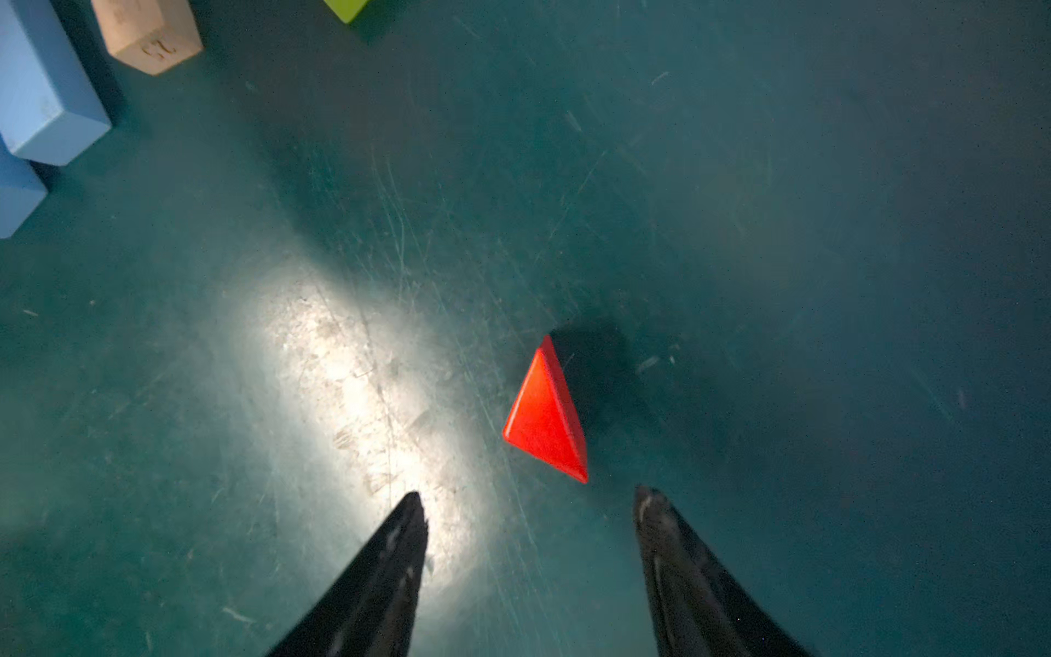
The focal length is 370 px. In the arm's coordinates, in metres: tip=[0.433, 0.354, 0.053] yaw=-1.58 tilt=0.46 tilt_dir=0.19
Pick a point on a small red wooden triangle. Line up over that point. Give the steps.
Small red wooden triangle: pixel (546, 420)
Where the gripper would land: (546, 471)
Offset right in the image: about 0.000 m
Offset up in the image: about 0.025 m
Image right, in the arm's axes = (cos(yaw), sin(yaw)) = (cos(-1.58), sin(-1.58)) = (-0.009, -1.000)
Image up, in the arm's axes = (-sin(yaw), cos(yaw)) = (1.000, -0.009)
Move = offset right * image right + offset up * image up = 0.000 * (-0.009, -1.000) + 0.025 * (1.000, -0.009) = (0.025, 0.000) m
Target = tip + move = (0.433, 0.354) + (0.025, 0.000) = (0.458, 0.354) m
Length of the move = sqrt(0.025^2 + 0.000^2) = 0.025 m
Lined up to begin with (within 0.02 m)? 0.025 >= 0.02, so no
